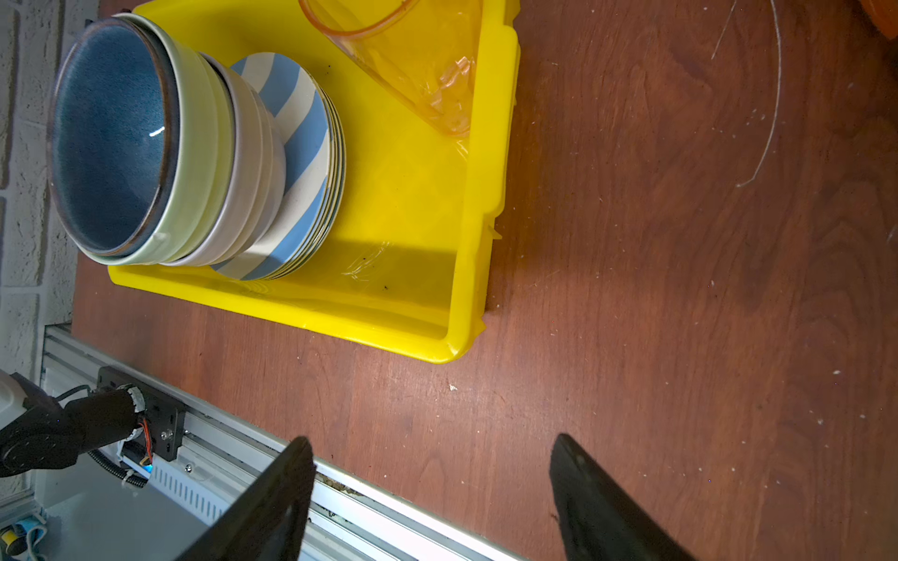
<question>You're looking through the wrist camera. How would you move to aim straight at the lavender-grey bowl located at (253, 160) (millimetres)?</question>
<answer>125 mm to the left; 53 mm up</answer>
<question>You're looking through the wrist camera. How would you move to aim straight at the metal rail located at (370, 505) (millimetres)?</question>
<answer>56 mm to the left; 235 mm down</answer>
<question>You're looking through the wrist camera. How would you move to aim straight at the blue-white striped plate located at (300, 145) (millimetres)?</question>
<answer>113 mm to the left; 56 mm up</answer>
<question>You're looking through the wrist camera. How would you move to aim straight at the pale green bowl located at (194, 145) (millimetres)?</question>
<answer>140 mm to the left; 67 mm up</answer>
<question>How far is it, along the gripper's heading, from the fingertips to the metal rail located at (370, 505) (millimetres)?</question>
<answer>115 mm</answer>
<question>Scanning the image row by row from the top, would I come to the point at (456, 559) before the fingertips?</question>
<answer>no</answer>
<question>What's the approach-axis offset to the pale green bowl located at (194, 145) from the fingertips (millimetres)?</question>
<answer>143 mm</answer>
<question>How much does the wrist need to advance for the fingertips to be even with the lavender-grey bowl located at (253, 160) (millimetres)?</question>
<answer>177 mm</answer>
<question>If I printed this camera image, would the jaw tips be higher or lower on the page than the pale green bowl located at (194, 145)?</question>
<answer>lower</answer>
